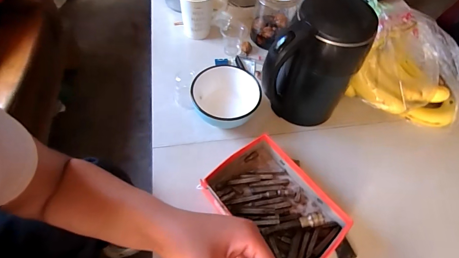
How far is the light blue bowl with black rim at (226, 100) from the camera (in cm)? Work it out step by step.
Endpoints: (190, 96), (262, 96)
True span: about 15.2 cm
Apparent span = 262 - 190 = 72 px
Focal length: about 290 px
Depth = focal length * true span / apparent span = 290 * 15.2 / 72 = 61.2 cm
